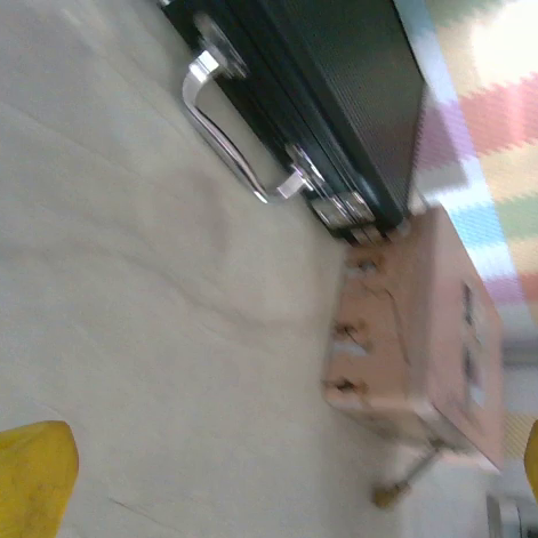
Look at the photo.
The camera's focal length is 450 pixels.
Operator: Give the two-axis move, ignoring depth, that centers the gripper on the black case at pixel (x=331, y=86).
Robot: Right 2.2 centimeters, then up 5.6 centimeters
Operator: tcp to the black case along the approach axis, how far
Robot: 23.3 centimeters
